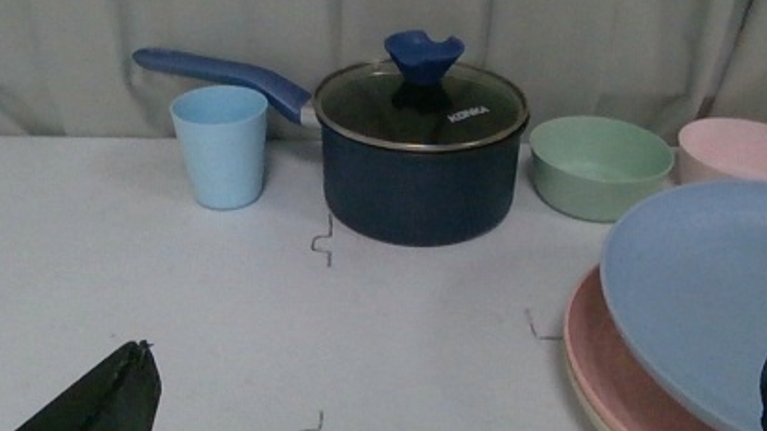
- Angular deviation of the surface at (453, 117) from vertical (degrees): 82
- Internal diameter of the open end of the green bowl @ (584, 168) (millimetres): 112
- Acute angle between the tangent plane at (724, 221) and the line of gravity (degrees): 36
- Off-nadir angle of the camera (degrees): 58
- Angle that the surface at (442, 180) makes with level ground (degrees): 81
